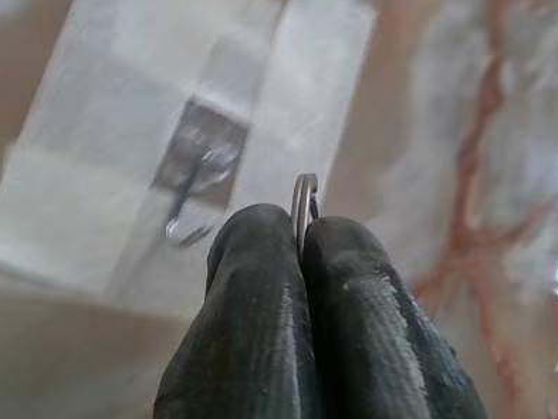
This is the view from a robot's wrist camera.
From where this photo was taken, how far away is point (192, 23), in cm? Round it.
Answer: 13 centimetres
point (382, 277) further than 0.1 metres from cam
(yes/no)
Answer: no
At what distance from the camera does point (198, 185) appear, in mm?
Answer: 146 millimetres
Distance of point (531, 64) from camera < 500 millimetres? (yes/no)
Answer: yes
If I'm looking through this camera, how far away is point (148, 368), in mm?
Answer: 152 millimetres
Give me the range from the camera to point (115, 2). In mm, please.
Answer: 120 millimetres
